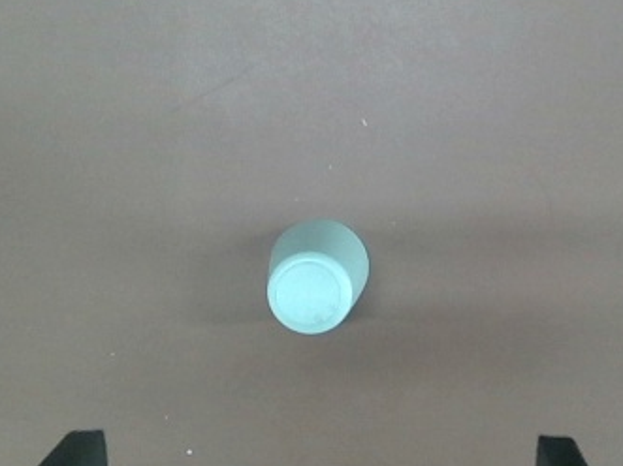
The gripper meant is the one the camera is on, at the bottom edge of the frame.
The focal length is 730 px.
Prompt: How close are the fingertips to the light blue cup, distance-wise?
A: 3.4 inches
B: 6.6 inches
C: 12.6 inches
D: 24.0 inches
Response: C

